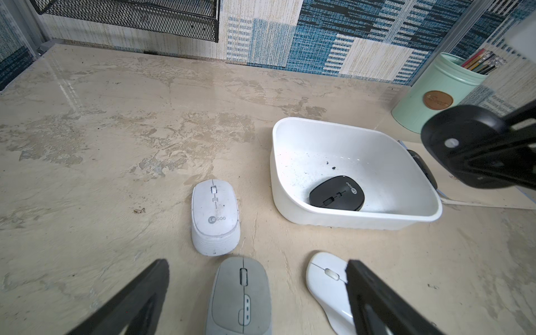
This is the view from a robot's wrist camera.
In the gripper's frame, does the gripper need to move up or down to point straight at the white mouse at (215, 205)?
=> You'd move down.
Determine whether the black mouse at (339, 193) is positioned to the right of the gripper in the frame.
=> Yep.
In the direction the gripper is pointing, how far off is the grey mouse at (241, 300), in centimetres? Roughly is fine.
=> 4 cm more.
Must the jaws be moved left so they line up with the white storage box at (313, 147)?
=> Nope.
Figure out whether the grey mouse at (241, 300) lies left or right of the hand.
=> Hmm, left.
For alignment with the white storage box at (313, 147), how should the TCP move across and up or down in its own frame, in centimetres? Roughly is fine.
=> Shift 10 cm right and 5 cm down.
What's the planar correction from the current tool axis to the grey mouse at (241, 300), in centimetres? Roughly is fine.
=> Shift 2 cm left and 10 cm down.
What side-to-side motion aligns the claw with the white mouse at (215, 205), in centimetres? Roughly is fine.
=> Something like 5 cm left.
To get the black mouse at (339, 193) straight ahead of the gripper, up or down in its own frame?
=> It's down in the gripper's frame.
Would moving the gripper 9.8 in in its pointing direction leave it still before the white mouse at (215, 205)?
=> Nope.
